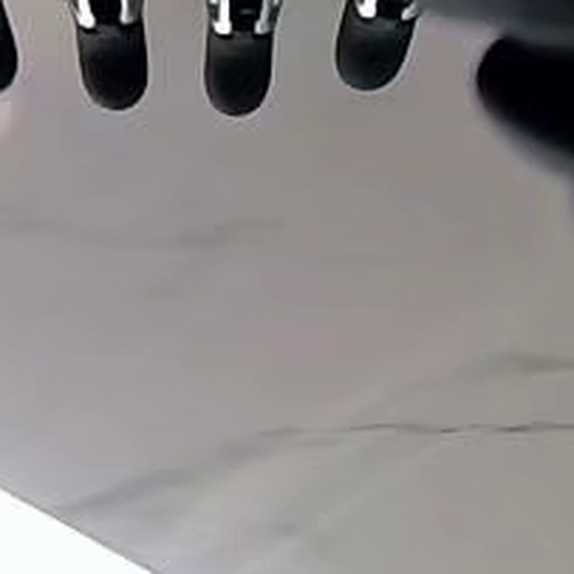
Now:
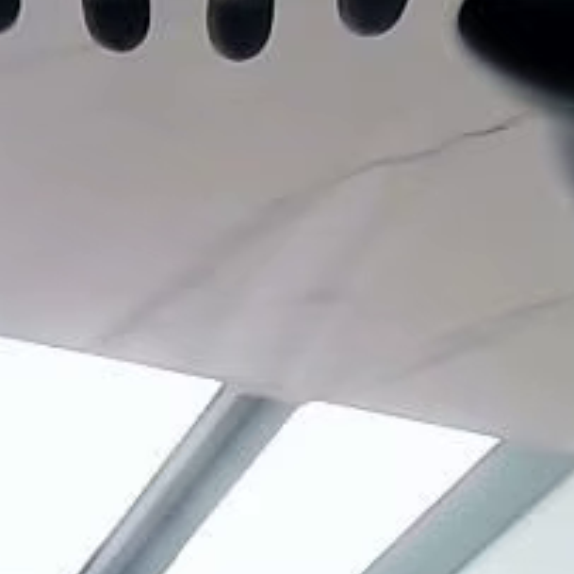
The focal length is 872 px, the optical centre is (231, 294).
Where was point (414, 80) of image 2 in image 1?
[439, 362]
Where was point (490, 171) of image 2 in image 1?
[488, 464]
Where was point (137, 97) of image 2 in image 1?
[183, 300]
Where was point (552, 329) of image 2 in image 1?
out of view
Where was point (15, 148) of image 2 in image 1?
[57, 311]
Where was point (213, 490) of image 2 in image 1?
out of view
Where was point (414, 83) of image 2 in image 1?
[439, 364]
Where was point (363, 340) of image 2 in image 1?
out of view
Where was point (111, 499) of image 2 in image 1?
out of view
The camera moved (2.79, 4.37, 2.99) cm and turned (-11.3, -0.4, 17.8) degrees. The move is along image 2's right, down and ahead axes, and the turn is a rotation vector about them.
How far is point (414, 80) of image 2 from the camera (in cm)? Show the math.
In image 1: (439, 362)
Lens distortion: small
Without the rotation = (439, 362) rotated by (11.3, 0.4, -17.8) degrees = (432, 123)
Disparity in y = 123 - 80 = 43 px
Pixels from centre = 123 - 294 = -171 px
Depth = (focal length × move down - pixels from centre × move ahead) / disparity = (872 × 4.37 - (-171) × 2.99) / 43 = (3810.64 - (-511.29)) / 43 = 4321.93 / 43 = 100.5 cm
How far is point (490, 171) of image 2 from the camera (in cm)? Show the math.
In image 1: (488, 464)
Lens distortion: small
Without the rotation = (488, 464) rotated by (11.3, 0.4, -17.8) degrees = (505, 206)
Disparity in y = 206 - 171 = 35 px
Pixels from centre = 206 - 294 = -88 px
Depth = (focal length × move down - pixels from centre × move ahead) / disparity = (872 × 4.37 - (-88) × 2.99) / 35 = (3810.64 - (-263.12)) / 35 = 4073.76 / 35 = 116.4 cm
